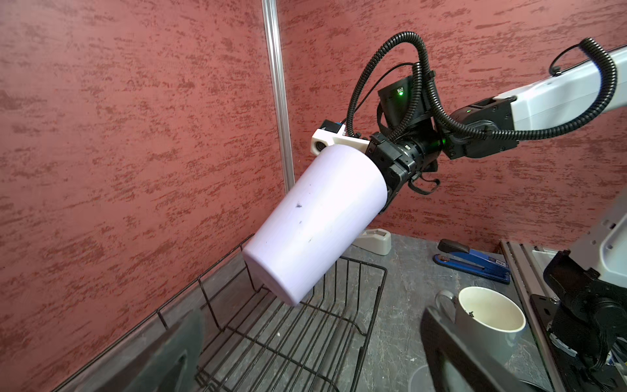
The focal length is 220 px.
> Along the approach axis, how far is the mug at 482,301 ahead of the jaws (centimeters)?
19.6
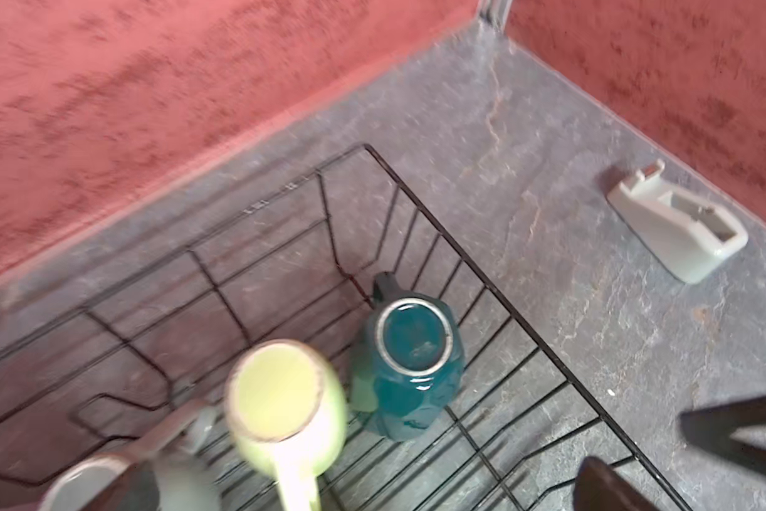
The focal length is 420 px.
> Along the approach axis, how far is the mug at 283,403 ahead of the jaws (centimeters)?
11.9
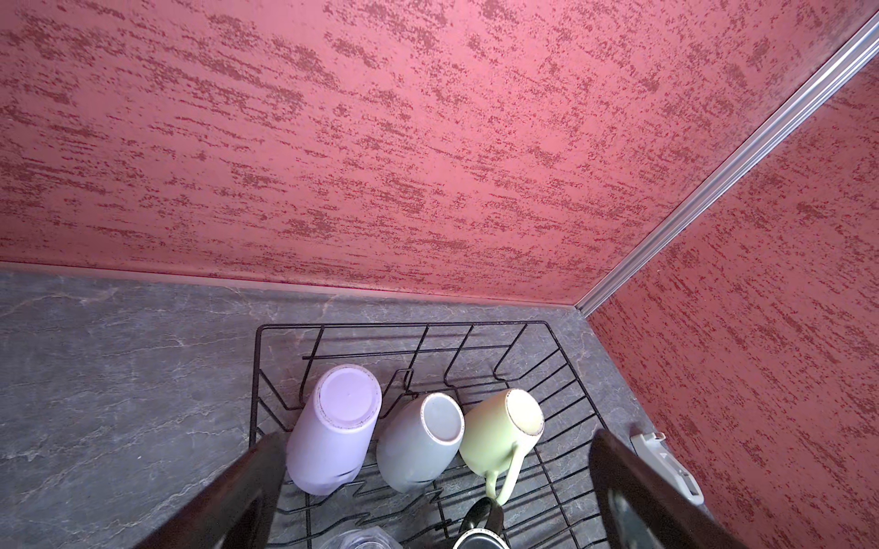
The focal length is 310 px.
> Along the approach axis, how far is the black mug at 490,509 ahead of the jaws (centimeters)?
12.2
